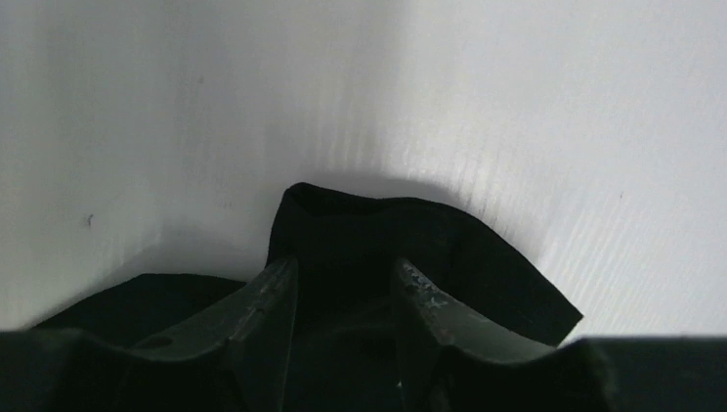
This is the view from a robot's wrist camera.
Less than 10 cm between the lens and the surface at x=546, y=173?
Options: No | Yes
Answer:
No
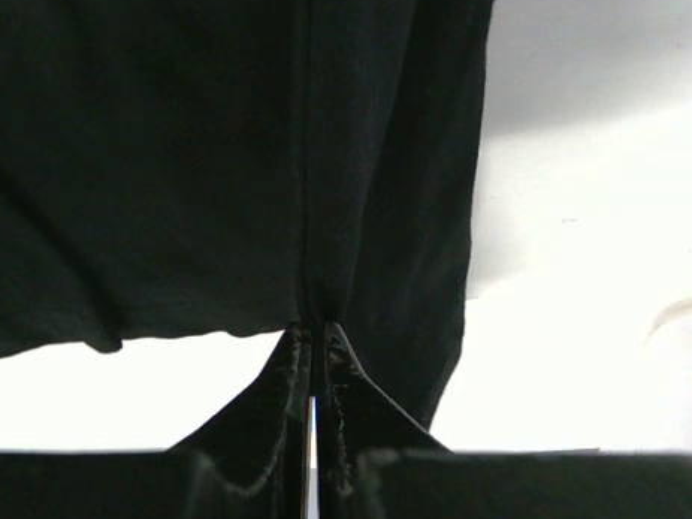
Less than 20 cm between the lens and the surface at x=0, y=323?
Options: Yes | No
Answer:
No
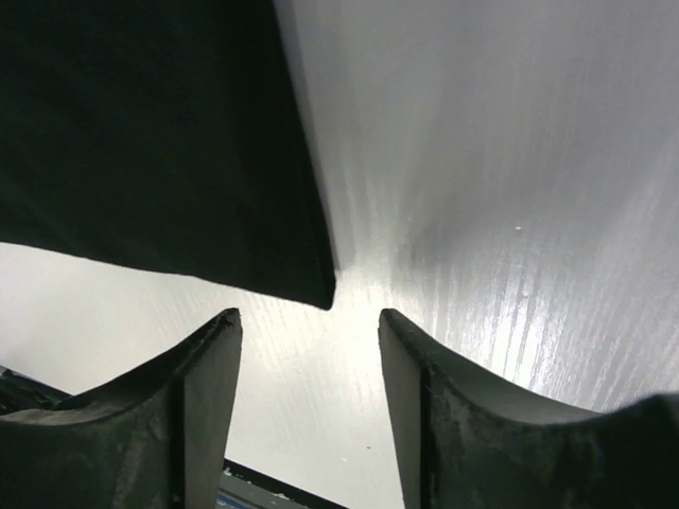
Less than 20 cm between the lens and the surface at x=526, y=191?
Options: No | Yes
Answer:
Yes
